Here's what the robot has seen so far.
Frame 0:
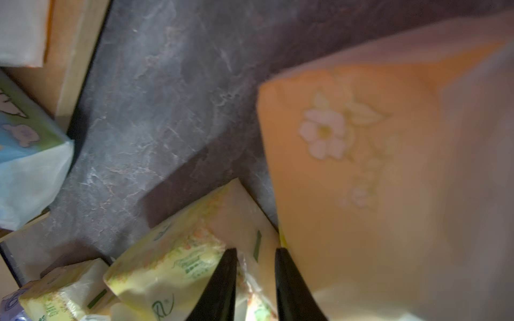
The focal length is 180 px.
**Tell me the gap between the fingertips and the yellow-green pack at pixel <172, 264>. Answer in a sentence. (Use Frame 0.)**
The distance separating the yellow-green pack at pixel <172, 264> from the fingertips is 0.046 m.

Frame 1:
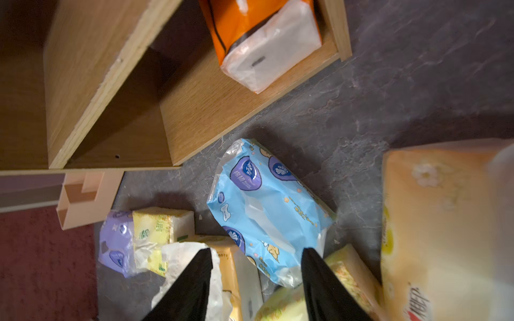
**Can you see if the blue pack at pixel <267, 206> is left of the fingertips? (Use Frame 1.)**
No.

